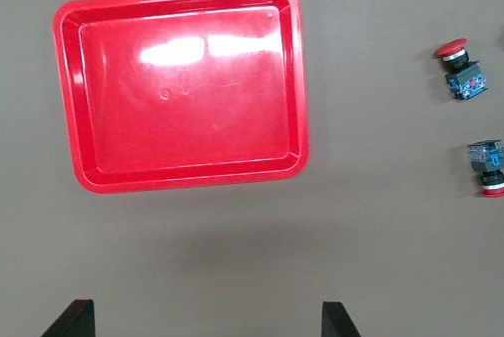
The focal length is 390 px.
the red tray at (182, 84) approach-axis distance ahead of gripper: 40cm.
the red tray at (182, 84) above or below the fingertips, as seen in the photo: Above.
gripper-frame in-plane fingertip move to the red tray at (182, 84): 6cm left; 14cm up.
